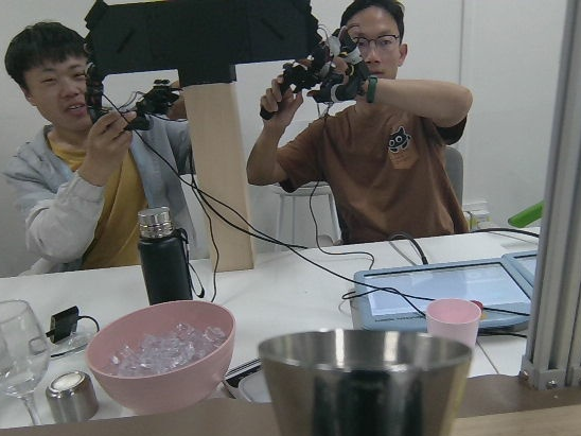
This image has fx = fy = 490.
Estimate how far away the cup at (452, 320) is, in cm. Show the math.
Real span ≈ 7.3 cm
Edges: (427, 316), (478, 325)
Span in pixels = sqrt((478 - 427)^2 + (325 - 316)^2) = 52 px
Depth = focal length * real span / span in pixels = 490 * 7.3 / 52 = 68.8 cm
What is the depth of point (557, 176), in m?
0.417
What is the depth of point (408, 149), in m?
1.406
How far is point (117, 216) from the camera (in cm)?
134.0
